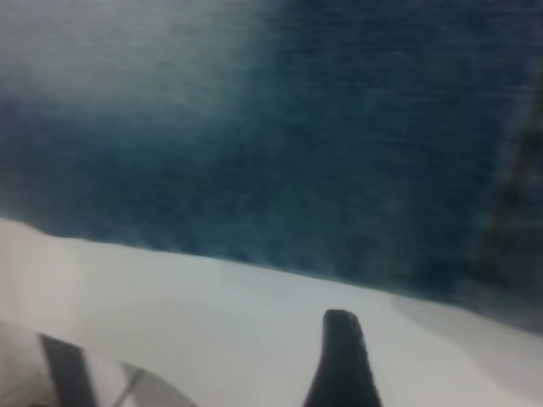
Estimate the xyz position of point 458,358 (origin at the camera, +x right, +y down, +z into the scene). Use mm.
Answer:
(62, 49, 168)

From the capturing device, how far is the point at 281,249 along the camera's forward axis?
0.579 ft

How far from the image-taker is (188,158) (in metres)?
0.191

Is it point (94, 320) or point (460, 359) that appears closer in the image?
point (460, 359)

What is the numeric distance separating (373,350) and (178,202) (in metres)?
0.091

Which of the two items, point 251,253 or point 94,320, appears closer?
point 251,253

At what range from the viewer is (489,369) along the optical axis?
16.3 centimetres

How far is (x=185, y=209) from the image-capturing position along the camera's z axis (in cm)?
19.9

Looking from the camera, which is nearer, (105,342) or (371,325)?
(371,325)

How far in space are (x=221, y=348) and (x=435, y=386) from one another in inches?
3.84

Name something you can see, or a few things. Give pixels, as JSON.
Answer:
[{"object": "denim", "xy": [338, 126]}]

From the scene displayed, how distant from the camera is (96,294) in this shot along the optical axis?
0.280 meters

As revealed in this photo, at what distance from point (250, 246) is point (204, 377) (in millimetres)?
98

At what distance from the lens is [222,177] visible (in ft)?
0.600

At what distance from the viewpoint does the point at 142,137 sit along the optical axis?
0.663 ft

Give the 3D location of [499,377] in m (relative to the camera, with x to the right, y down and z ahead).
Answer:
(0.072, 0.053, 0.162)

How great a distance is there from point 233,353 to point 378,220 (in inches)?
4.41

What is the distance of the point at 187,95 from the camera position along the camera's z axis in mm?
182
